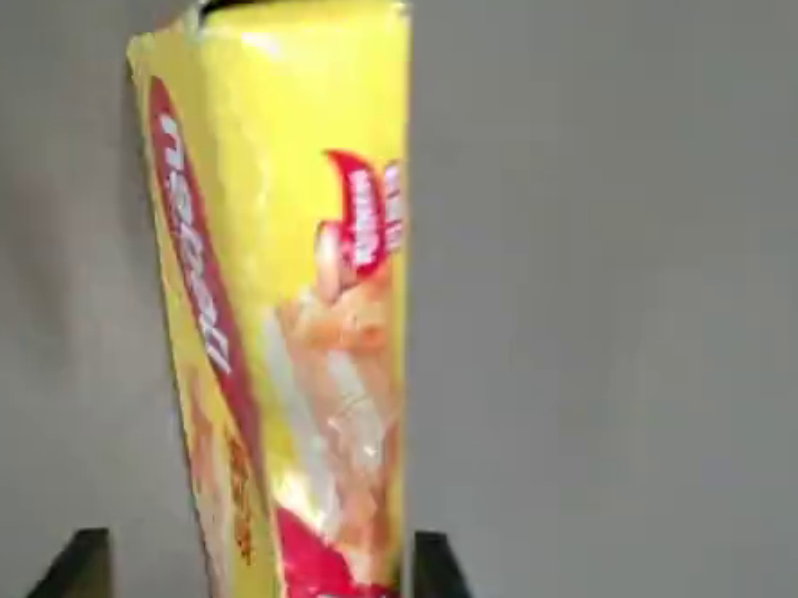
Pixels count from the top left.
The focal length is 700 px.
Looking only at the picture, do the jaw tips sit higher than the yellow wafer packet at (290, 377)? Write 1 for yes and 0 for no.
0

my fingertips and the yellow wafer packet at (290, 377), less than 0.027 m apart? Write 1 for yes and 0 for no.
0

